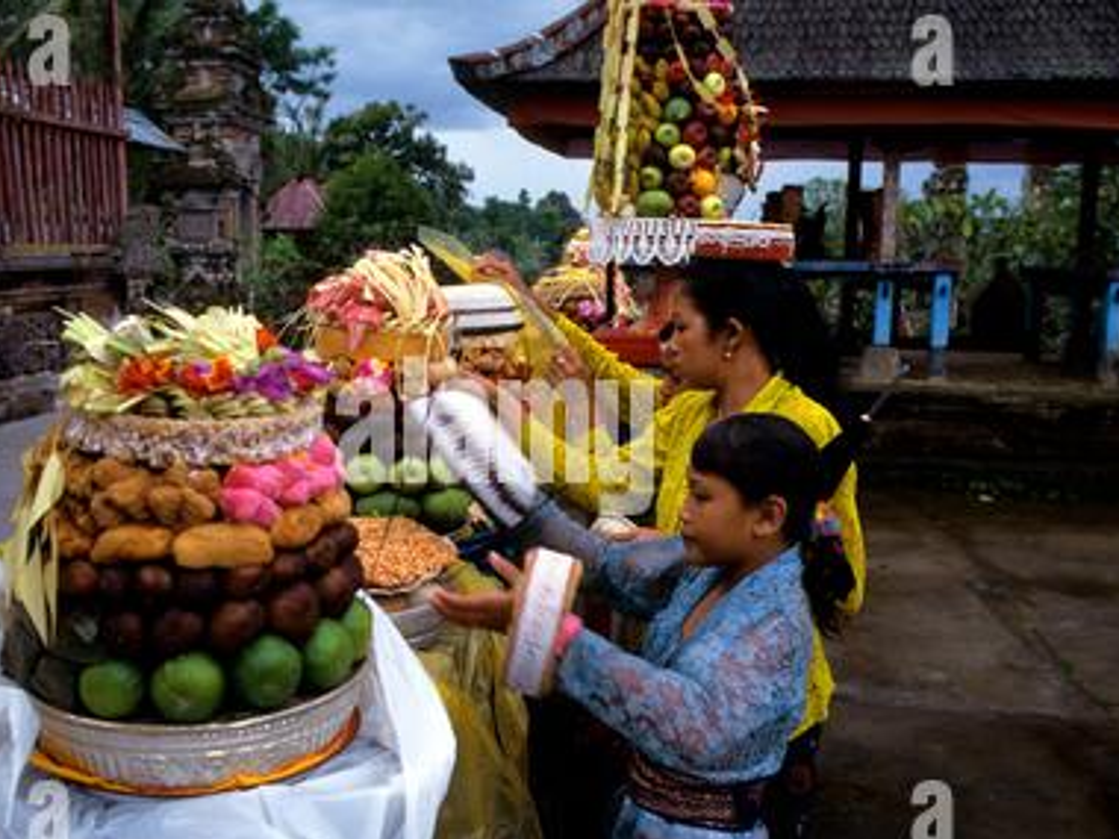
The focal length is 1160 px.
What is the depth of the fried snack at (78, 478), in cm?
160.9
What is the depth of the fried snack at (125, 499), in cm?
154.8
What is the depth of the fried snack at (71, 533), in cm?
156.1
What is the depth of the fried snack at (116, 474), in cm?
158.1
